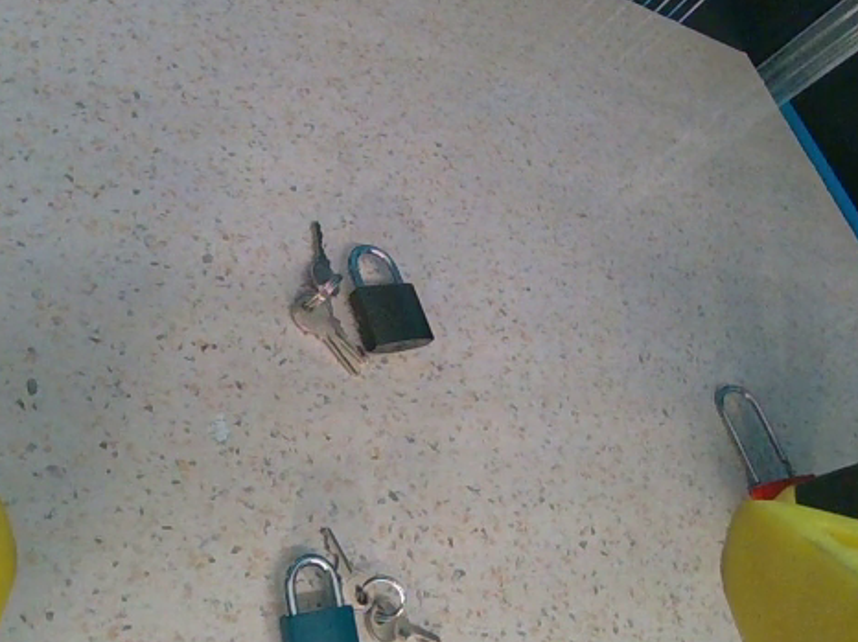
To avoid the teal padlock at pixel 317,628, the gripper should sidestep right.
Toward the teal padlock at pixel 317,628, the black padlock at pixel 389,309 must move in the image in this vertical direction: down.
